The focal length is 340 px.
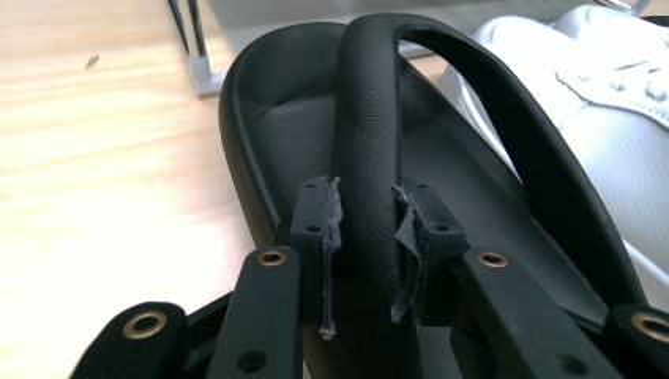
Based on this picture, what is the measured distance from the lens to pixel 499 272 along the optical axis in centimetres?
6.5

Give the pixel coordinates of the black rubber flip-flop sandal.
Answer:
[316, 135]

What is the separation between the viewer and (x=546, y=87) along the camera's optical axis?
0.583ft

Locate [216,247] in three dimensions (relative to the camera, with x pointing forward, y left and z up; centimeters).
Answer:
(16.8, 5.8, -2.8)

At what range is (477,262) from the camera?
67mm

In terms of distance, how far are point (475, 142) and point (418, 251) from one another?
0.135 m

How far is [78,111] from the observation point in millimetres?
213

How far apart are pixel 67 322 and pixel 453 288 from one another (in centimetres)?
15.5

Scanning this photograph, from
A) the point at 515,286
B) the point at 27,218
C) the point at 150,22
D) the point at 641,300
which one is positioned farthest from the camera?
the point at 150,22

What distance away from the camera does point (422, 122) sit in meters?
0.205

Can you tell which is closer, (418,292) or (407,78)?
(418,292)

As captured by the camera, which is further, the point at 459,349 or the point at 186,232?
the point at 186,232

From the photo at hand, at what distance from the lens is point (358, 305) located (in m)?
0.083

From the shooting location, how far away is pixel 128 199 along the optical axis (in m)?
0.178

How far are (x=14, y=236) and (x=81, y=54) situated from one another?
0.501 ft

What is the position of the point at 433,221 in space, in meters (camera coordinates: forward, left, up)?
(0.078, -0.023, -0.007)

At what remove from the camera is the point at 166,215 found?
0.574 feet

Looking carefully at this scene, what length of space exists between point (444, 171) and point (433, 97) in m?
0.053
